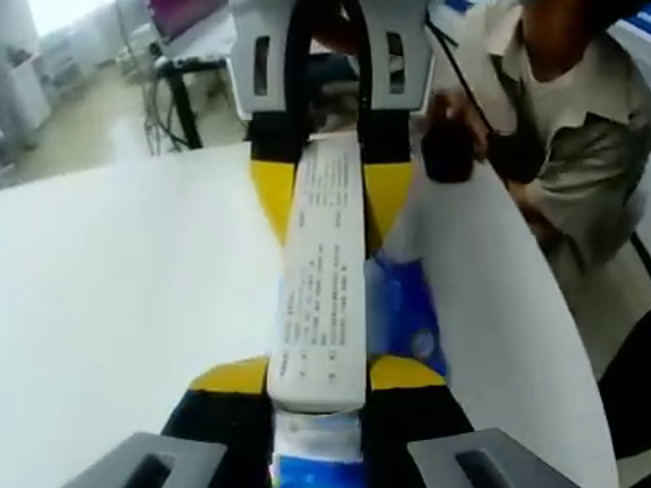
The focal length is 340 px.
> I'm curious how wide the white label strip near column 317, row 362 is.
Just about 25 mm.
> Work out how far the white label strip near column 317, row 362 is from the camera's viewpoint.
Depth: 88 mm.
